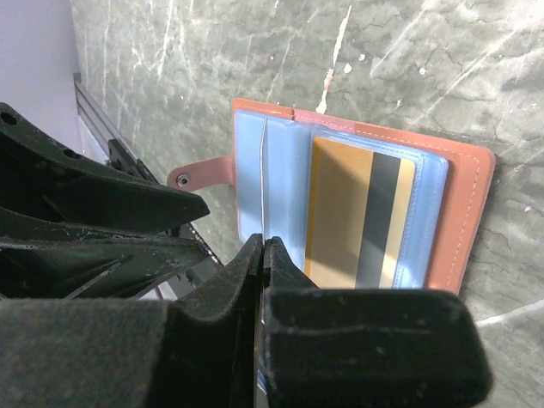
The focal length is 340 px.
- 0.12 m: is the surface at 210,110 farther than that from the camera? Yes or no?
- yes
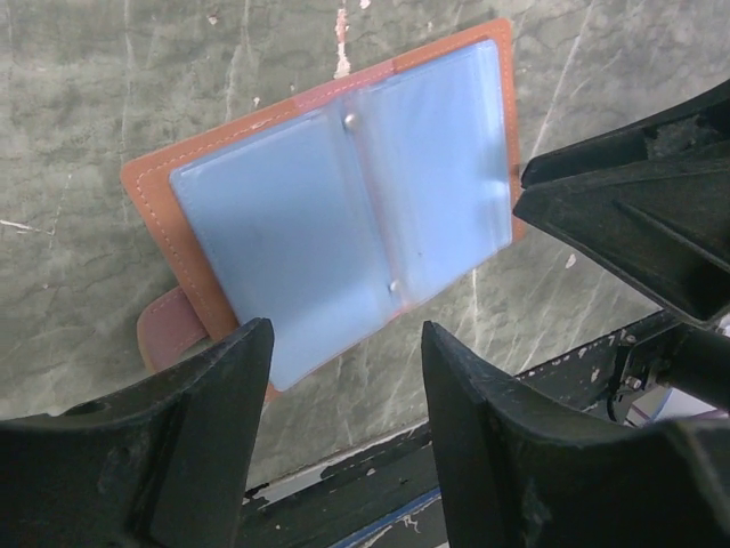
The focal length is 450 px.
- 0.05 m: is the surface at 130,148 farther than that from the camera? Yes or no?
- yes
